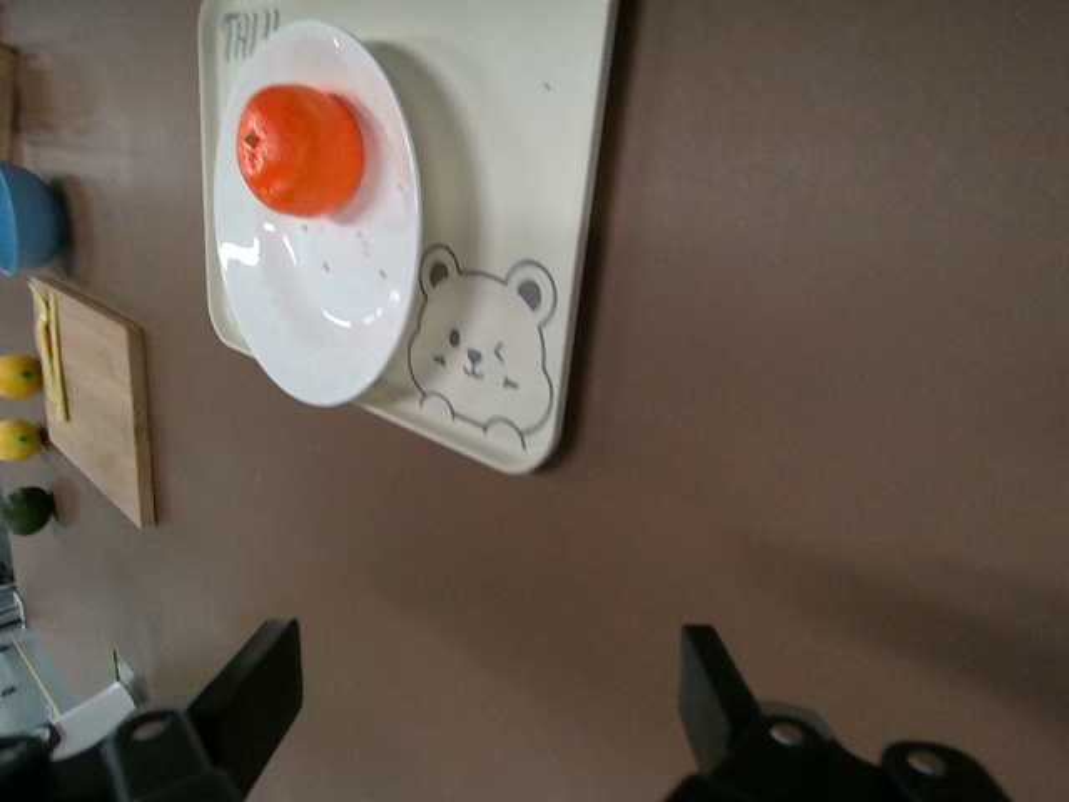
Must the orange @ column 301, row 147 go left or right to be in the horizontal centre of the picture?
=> right
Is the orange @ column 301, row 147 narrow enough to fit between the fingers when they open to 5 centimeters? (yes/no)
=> no
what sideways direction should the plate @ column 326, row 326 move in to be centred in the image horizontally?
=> right
